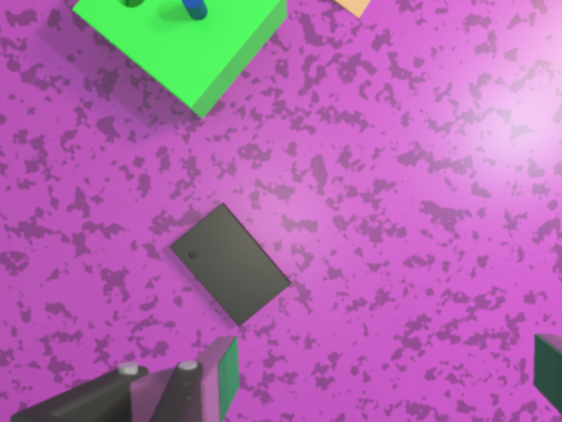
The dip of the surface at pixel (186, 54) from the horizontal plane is 0°.
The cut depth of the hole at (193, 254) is 0.3 cm.
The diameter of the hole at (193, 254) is 0.5 cm.
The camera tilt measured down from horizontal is 88°.
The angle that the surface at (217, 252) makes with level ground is 0°.
